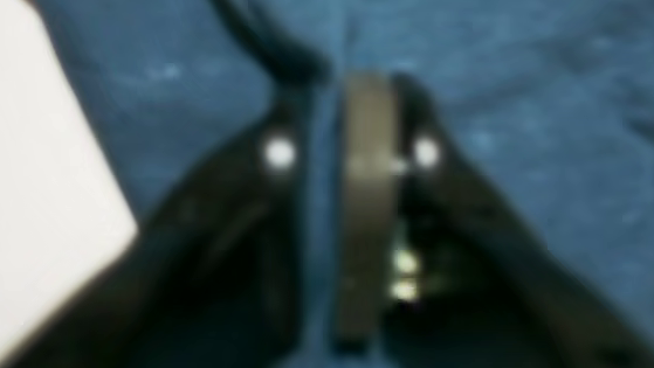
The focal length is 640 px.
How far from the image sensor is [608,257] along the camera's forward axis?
4.53 inches

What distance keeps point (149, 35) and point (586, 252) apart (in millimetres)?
93

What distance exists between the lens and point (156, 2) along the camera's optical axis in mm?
127

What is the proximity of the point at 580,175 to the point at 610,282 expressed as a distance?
2.0cm

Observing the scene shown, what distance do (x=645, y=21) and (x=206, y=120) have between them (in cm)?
8.6

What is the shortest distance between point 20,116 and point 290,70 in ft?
0.21

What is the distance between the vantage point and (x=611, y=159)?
11.7 cm

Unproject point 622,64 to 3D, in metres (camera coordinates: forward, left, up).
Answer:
(0.119, -0.056, 0.023)

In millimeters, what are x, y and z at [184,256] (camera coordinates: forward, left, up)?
(77, 17, -9)

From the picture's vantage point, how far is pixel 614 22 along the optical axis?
11.9 centimetres

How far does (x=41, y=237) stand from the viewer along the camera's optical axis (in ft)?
0.45

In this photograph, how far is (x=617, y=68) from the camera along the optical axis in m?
0.12

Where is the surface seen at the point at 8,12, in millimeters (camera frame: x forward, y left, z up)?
(144, 72, 39)

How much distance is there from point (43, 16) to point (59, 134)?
2.5 centimetres

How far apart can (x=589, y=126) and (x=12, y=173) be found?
12.0 cm

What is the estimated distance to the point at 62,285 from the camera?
0.439 ft

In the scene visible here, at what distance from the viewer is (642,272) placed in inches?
4.54

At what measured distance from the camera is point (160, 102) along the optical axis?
12.5 centimetres
